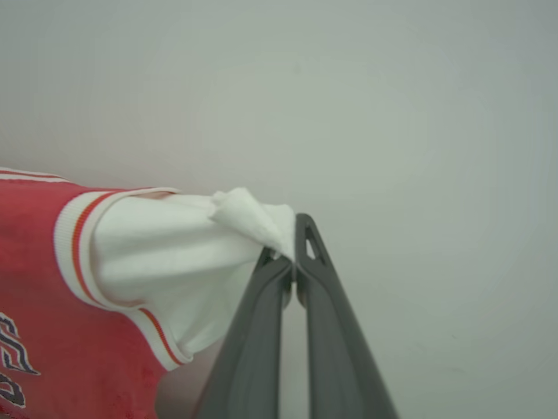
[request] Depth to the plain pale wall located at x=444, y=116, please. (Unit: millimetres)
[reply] 207 mm
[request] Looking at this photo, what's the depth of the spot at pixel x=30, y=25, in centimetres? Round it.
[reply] 21 cm
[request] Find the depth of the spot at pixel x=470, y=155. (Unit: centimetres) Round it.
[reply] 22 cm
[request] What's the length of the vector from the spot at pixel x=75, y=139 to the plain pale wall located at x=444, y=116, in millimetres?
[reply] 296 mm
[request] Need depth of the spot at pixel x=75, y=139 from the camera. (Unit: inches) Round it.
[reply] 9 in
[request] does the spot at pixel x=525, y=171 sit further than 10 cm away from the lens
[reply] Yes
